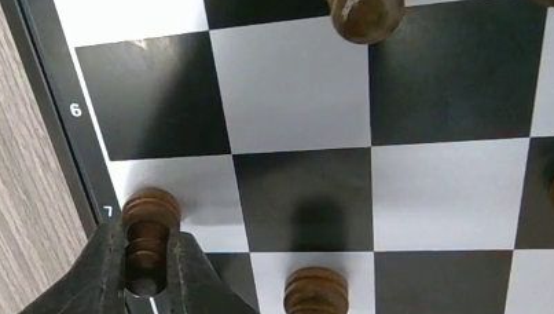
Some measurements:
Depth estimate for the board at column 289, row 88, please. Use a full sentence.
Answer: The distance between the lens and the board at column 289, row 88 is 5.2 in.
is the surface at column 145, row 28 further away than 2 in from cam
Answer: yep
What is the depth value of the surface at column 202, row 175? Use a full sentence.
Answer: The image puts the surface at column 202, row 175 at a depth of 5.8 in.
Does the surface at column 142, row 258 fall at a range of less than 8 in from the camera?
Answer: yep
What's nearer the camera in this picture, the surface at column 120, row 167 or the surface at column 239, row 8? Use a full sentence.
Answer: In the comparison between the surface at column 120, row 167 and the surface at column 239, row 8, the closer to the camera is the surface at column 239, row 8.
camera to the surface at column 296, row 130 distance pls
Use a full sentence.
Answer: In camera coordinates, the surface at column 296, row 130 has a depth of 5.4 in.
